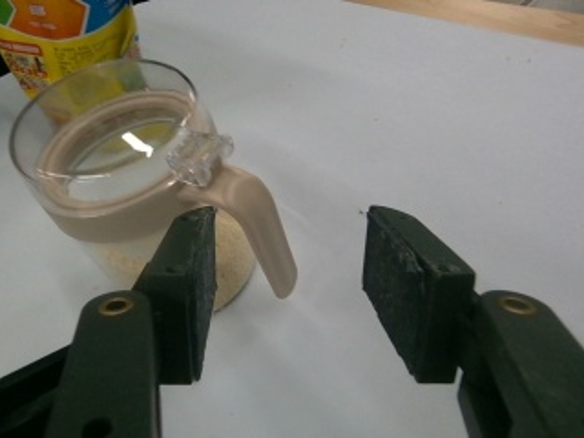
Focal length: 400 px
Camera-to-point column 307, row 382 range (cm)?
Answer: 18.1
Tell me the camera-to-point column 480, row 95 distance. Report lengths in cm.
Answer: 29.1
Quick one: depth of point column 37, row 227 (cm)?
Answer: 27.3
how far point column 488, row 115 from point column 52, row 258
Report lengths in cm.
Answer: 30.7
